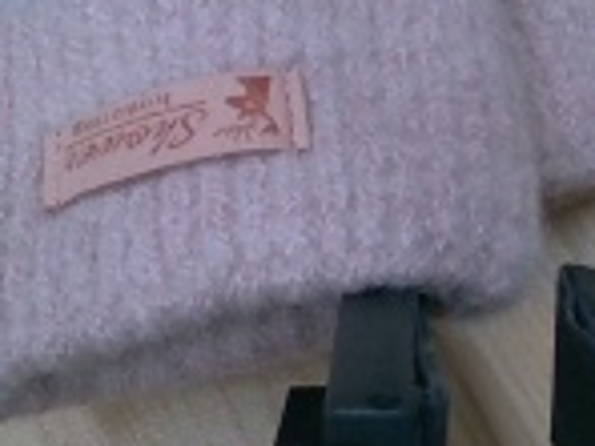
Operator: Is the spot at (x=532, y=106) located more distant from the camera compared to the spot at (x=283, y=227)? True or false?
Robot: true
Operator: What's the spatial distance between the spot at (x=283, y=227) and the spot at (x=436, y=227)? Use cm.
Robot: 1.6 cm
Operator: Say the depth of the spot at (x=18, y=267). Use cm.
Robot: 9.2 cm
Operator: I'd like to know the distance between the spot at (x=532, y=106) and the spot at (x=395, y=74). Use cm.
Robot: 2.7 cm
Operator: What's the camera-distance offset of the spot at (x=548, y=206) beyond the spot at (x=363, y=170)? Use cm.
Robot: 3.6 cm
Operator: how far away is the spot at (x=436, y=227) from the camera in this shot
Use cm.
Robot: 8.9 cm
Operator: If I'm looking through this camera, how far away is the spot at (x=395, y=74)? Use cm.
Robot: 9.5 cm
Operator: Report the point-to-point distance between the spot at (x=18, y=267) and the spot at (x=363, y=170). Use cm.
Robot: 3.6 cm
